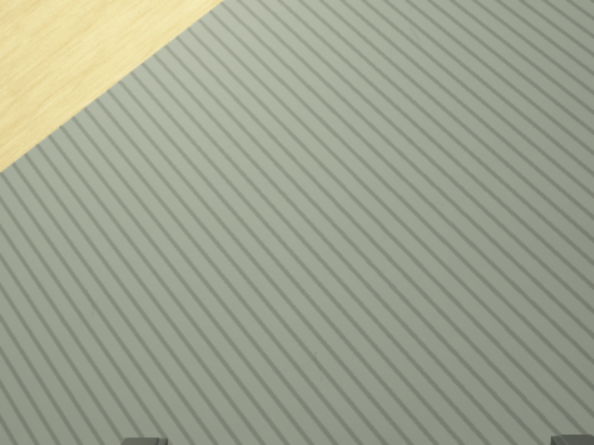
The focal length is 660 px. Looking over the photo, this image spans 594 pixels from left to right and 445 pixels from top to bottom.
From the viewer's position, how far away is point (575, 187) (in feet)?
1.25

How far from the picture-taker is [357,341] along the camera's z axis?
37.0cm

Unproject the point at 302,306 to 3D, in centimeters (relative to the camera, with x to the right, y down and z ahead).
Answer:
(0.3, 4.9, 38.2)

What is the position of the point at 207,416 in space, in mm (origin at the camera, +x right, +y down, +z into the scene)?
(-50, 108, 369)

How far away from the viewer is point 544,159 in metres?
0.39

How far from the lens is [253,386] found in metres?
0.37

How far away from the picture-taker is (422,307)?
14.61 inches

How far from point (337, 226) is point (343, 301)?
0.05 metres

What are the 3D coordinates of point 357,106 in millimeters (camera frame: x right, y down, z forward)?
(39, -75, 423)

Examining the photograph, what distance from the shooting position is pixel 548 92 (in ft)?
1.33

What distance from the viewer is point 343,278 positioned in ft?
1.26

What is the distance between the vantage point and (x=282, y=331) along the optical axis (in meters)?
0.38

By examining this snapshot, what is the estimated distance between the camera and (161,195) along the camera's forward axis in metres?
0.42
